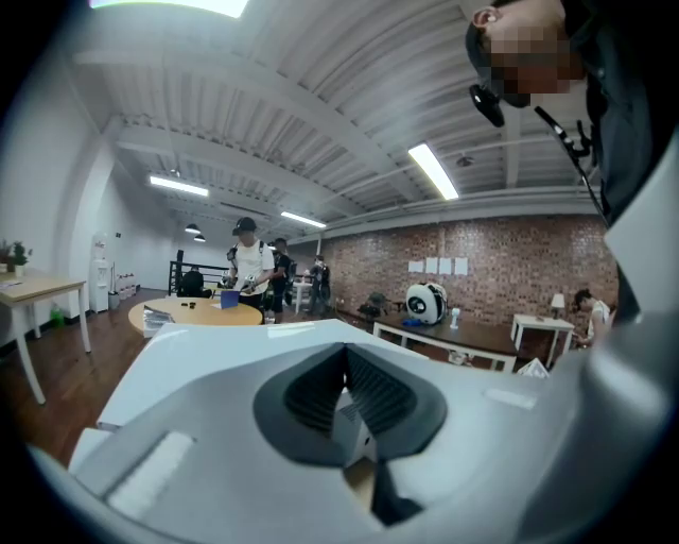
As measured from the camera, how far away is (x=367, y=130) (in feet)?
5.286

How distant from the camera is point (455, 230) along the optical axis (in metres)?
2.492

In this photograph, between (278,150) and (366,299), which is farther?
(366,299)

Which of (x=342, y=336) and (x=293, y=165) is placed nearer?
(x=342, y=336)

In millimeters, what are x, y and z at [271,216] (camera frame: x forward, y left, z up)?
(4459, 2107, 1504)

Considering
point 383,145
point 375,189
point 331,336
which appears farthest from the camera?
point 375,189

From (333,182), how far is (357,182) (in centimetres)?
45.8

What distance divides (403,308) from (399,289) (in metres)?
0.472

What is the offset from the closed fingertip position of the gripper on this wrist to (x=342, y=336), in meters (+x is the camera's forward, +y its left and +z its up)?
(0.236, 0.006, -0.105)

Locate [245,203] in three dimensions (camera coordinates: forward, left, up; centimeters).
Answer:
(364.7, 248.9, 163.6)

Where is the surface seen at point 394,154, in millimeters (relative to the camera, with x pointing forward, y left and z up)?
(1976, -759, 1613)

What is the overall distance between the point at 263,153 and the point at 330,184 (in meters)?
1.387

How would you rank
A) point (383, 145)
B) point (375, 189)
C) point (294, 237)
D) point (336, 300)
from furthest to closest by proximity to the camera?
point (294, 237) → point (336, 300) → point (375, 189) → point (383, 145)

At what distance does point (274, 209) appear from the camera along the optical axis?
13.679 ft

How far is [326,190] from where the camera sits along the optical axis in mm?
3156

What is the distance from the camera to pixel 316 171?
2617mm

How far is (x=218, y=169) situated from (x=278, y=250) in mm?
2162

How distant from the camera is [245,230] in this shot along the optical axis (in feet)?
4.396

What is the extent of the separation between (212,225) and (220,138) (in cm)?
317.5

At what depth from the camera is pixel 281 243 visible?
247.6cm

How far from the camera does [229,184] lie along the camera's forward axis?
2985 millimetres

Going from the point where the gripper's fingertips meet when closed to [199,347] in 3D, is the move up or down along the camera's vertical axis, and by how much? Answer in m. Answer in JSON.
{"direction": "down", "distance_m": 0.075}

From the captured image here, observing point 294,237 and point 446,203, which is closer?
point 446,203

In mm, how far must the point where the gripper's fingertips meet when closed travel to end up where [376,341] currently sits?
254

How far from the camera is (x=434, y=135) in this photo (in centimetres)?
146.9

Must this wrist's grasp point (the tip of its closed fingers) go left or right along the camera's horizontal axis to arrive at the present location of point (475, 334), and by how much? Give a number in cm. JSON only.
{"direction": "right", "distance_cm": 105.5}

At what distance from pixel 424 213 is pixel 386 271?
4.835 ft
